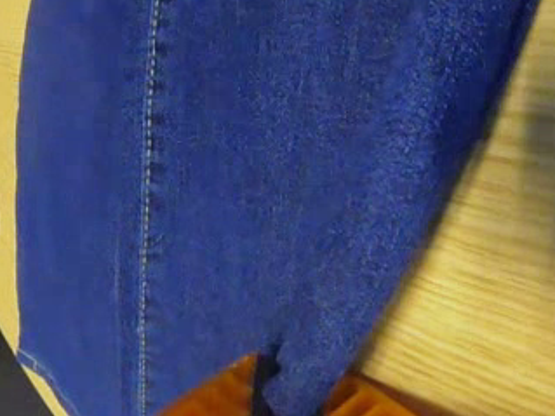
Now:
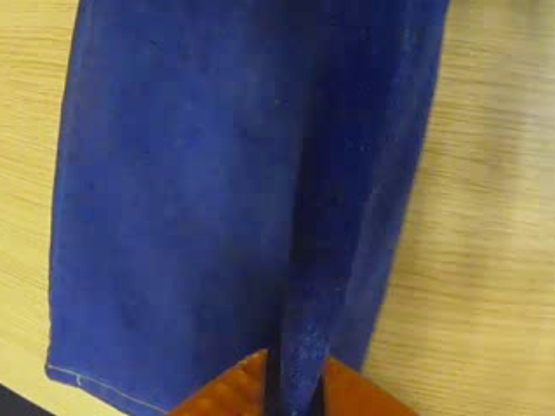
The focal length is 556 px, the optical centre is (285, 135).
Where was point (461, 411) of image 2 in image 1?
out of view
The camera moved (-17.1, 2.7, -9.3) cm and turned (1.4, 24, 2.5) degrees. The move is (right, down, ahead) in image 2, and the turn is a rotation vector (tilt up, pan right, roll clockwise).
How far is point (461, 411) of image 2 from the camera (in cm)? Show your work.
Same point in image 1: out of view, so can't triangulate
Depth ≈ 24.0 cm
